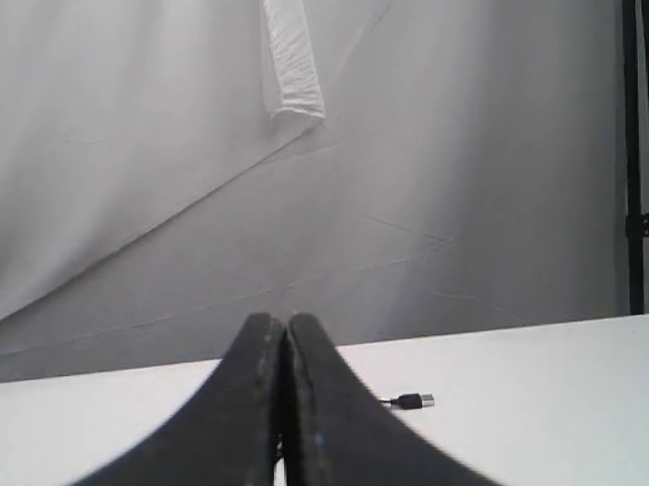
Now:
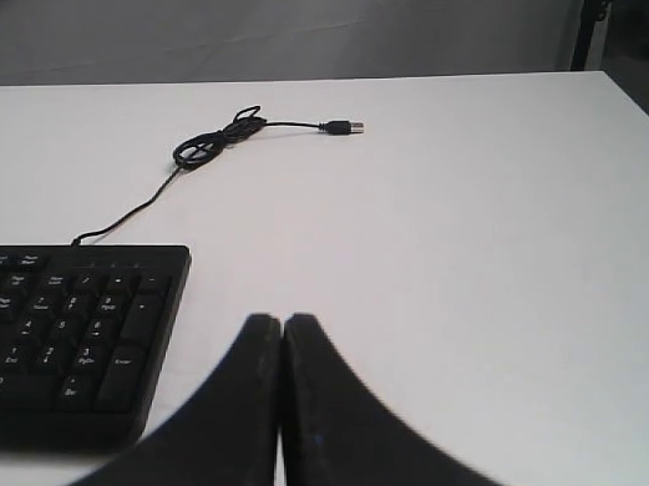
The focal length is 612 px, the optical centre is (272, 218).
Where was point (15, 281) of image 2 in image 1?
out of view
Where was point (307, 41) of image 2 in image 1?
[364, 279]
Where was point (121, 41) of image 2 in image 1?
[195, 296]
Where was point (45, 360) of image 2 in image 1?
out of view
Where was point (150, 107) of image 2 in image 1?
hidden
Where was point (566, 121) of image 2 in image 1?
[633, 379]
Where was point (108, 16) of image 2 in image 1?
[183, 276]
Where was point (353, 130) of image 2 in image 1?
[424, 403]
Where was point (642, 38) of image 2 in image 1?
out of view
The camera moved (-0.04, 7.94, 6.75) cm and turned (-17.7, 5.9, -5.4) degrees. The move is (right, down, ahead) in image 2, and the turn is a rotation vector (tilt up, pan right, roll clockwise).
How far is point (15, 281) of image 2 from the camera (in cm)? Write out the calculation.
Same point in image 1: out of view, so can't triangulate
Depth ≈ 36.7 cm
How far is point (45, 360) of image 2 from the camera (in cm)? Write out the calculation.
Same point in image 1: out of view, so can't triangulate
Depth ≈ 31.4 cm
